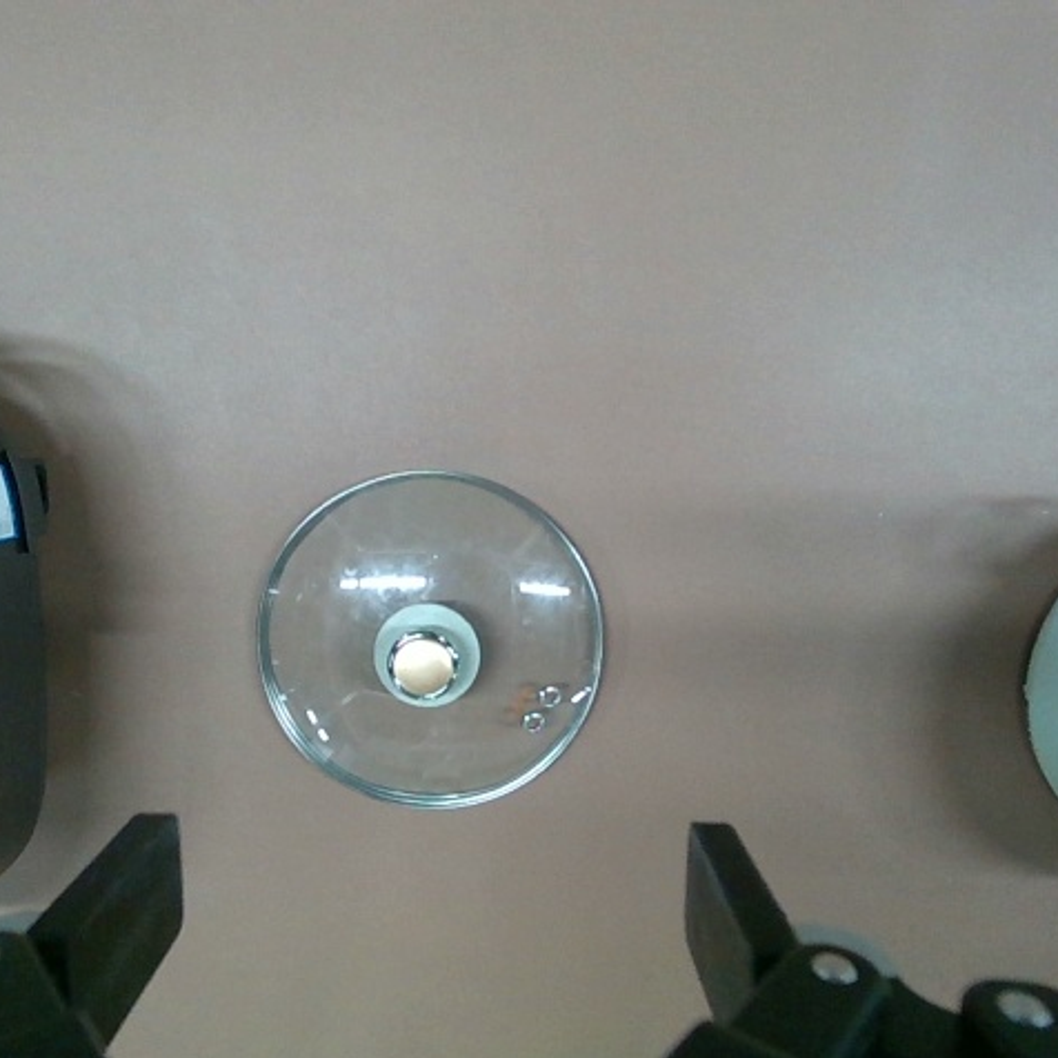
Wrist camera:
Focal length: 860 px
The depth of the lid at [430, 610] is 0.574 m.
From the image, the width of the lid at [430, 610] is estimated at 0.240 m.
